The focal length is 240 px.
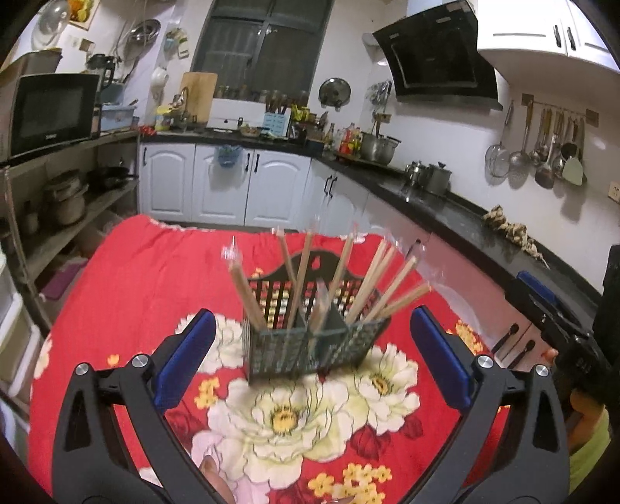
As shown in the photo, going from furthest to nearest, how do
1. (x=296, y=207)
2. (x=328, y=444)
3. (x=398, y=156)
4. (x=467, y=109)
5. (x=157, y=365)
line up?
(x=296, y=207) → (x=398, y=156) → (x=467, y=109) → (x=328, y=444) → (x=157, y=365)

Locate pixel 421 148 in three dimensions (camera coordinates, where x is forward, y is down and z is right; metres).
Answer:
(1.353, -0.644, 0.731)

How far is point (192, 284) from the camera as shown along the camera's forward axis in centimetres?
39.6

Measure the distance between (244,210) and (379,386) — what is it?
1610mm

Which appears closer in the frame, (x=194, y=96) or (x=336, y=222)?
(x=336, y=222)

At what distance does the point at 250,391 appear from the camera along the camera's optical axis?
0.26 metres

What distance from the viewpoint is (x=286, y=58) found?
173.7 cm

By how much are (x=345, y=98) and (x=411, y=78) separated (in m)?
0.85

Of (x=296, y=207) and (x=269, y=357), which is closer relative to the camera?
(x=269, y=357)

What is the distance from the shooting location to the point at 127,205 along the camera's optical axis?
132.9cm

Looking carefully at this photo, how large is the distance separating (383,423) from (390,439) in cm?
2.6

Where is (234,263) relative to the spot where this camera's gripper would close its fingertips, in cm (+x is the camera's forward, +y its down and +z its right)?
(3.9, -2.3, -5.5)

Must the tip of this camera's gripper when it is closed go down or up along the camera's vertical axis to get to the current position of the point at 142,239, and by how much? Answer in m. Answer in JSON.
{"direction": "up", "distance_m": 0.053}

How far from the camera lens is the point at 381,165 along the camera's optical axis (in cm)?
132.4

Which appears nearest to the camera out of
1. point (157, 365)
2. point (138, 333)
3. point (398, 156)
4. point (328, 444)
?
point (157, 365)

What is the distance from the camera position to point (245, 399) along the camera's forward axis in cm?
24.4

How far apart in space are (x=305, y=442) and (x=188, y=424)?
0.14 metres

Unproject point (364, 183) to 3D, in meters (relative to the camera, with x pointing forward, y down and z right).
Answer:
(0.961, -0.267, 0.232)

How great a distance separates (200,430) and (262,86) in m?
2.36

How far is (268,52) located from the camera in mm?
1677

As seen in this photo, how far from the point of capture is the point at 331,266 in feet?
1.00

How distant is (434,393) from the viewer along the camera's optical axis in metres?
0.29

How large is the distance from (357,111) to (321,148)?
0.65 meters

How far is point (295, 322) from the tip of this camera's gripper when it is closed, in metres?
0.16

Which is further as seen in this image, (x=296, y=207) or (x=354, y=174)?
(x=296, y=207)

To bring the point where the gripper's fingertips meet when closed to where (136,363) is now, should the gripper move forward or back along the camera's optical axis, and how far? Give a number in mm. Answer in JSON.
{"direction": "back", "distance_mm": 72}

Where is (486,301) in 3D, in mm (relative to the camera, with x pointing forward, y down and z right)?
(434, 128, 410)
